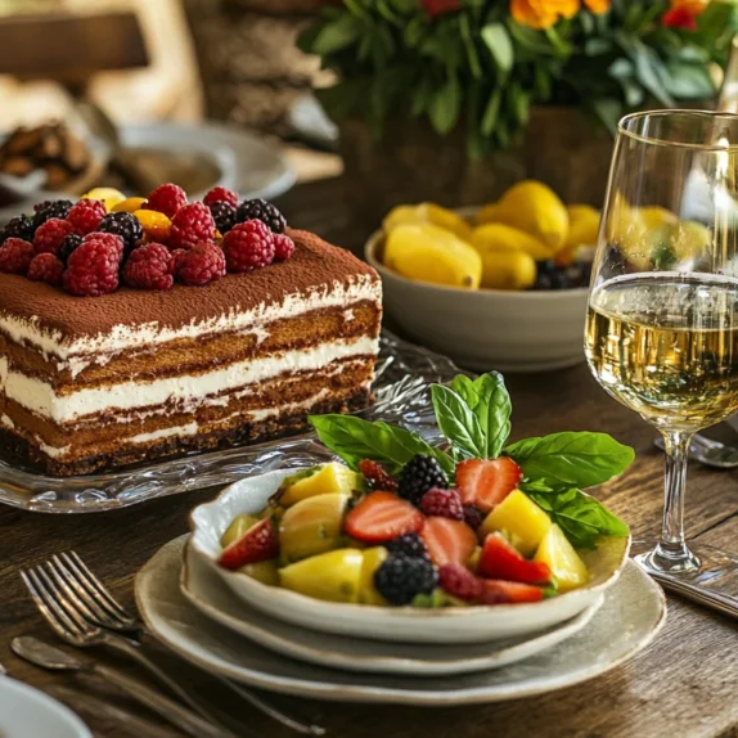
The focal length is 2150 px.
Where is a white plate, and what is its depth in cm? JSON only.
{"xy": [309, 680], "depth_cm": 94.4}
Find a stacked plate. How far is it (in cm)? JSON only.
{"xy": [381, 633], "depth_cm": 94.4}
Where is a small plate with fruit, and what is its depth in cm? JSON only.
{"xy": [424, 526], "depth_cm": 96.8}
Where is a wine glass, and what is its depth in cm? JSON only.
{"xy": [693, 296], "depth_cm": 104.4}
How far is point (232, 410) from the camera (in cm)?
125.4
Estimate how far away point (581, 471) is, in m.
1.043
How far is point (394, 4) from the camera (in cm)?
161.0
